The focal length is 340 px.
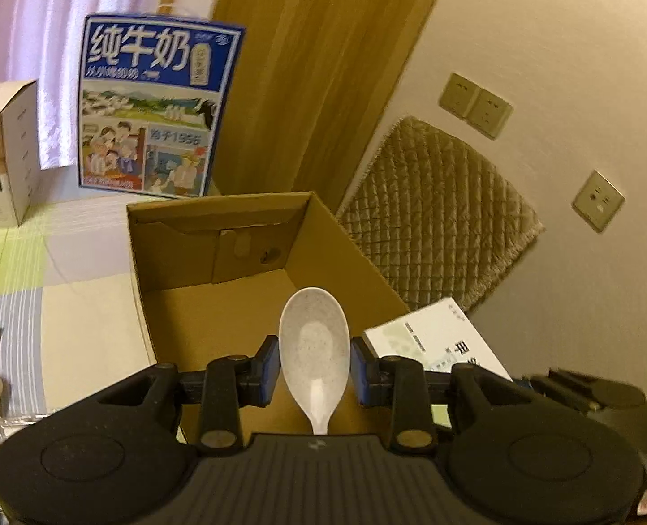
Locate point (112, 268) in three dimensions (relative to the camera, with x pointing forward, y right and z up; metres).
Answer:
(0.358, -0.263, -0.007)

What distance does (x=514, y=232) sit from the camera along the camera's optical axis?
0.550 m

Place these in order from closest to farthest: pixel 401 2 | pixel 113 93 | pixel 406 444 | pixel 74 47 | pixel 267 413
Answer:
1. pixel 406 444
2. pixel 267 413
3. pixel 113 93
4. pixel 401 2
5. pixel 74 47

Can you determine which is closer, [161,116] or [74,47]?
[161,116]

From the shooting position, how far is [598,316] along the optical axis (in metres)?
0.485

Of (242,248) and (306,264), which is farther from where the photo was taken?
(306,264)

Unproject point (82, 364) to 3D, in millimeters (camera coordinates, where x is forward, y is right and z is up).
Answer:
(263, -243, -103)

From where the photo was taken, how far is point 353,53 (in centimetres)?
62.6

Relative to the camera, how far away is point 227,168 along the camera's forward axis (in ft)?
2.229

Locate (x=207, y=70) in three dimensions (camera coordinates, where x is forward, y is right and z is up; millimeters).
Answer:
(361, -149, 247)

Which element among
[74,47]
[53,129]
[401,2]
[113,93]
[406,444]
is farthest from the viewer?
[53,129]

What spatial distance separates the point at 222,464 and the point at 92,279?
38.4 cm

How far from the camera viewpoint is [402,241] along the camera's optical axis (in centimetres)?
75.3

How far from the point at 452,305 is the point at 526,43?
637mm

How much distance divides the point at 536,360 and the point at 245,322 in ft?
2.030

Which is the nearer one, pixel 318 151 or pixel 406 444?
pixel 406 444

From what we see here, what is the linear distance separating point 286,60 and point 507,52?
0.464m

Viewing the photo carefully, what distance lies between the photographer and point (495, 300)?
2.202ft

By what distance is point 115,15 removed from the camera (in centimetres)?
27.0

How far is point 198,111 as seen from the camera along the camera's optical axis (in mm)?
399

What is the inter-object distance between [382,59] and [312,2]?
25.0cm

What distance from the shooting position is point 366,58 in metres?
0.655

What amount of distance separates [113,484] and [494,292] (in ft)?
2.481
